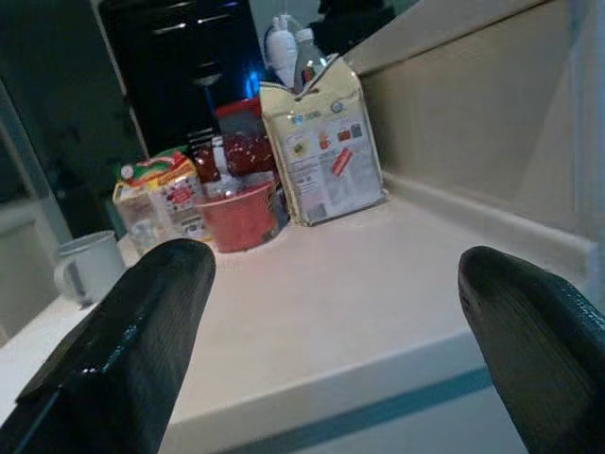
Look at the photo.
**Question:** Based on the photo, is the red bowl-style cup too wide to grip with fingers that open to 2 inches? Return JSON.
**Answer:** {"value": true}

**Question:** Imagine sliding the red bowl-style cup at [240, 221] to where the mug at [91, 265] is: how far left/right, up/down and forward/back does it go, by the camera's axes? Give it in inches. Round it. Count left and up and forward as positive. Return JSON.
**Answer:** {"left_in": 7, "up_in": -2, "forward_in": -2}

